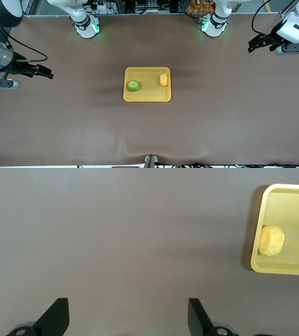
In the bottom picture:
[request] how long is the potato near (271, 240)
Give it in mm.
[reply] The longest visible dimension of the potato near (271, 240) is 89 millimetres.
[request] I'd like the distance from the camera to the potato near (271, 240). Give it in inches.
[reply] From the viewpoint of this photo, the potato near (271, 240) is 22.3 inches away.
